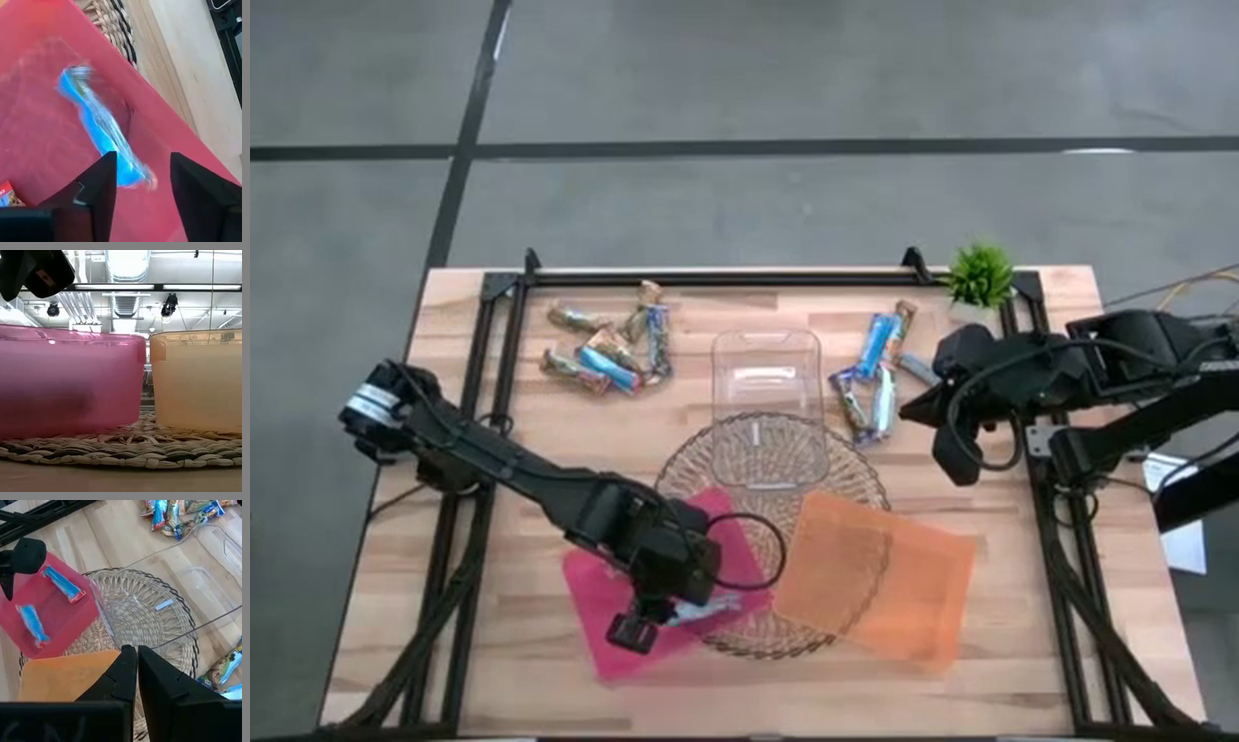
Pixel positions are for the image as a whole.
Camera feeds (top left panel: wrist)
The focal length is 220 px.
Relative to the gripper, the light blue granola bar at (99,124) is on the left.
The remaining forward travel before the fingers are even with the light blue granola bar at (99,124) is 68 mm.
